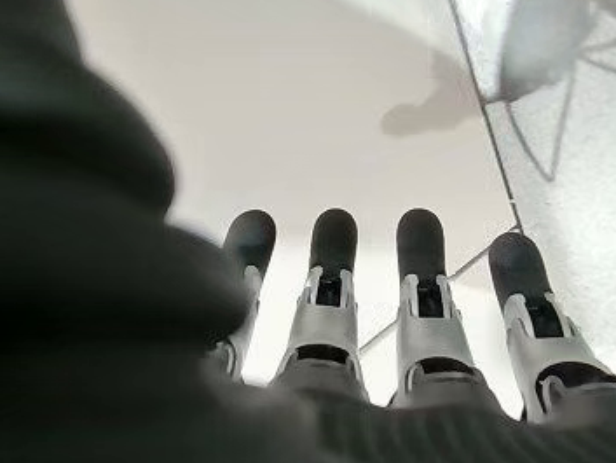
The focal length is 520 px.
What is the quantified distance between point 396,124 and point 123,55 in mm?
188

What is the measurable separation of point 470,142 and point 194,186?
0.289m

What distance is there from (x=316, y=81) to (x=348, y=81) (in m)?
0.031

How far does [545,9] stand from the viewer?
480 mm

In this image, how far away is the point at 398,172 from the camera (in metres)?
0.311

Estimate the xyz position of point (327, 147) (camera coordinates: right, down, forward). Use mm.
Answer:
(10, -43, 261)

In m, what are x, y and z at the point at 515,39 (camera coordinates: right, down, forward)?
(0.205, -0.190, 0.498)

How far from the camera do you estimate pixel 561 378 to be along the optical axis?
0.088 meters

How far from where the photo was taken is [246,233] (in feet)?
0.402

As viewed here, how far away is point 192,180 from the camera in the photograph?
0.189 metres

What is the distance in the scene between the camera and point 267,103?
233 millimetres

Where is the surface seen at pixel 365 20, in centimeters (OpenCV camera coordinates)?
(3.7, -13.4, 32.4)

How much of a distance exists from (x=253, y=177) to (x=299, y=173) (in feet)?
0.100

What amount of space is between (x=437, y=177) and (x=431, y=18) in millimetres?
147

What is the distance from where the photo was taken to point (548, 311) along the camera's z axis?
0.107 metres

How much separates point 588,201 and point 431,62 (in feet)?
0.743

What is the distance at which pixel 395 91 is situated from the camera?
1.097ft

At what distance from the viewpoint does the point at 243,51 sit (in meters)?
0.227
